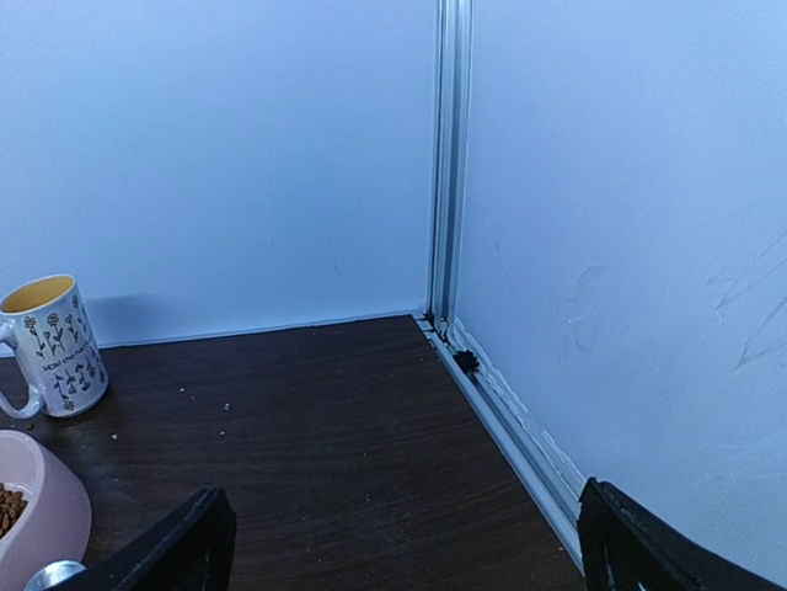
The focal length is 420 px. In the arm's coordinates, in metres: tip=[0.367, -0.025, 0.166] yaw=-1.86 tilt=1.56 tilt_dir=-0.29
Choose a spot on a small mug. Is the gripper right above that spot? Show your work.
Small mug: at (44, 325)
Where the gripper would land: below the picture
Gap right in the picture ~ -0.306 m
Gap up in the picture ~ 0.171 m
Picture right, in the arm's axes = (cos(yaw), sin(yaw)) = (cos(-1.86), sin(-1.86)) = (-0.285, -0.958)
Picture up, in the arm's axes = (-sin(yaw), cos(yaw)) = (0.958, -0.285)
Move = gap right * picture right + gap up * picture up = -0.306 * (-0.285, -0.958) + 0.171 * (0.958, -0.285) = (0.251, 0.244) m
Target = tip + move = (0.367, -0.025) + (0.251, 0.244) = (0.618, 0.219) m
Distance to move = sqrt(0.251**2 + 0.244**2) = 0.350 m
Lined up (within 0.02 m)? 0.350 >= 0.02, so no
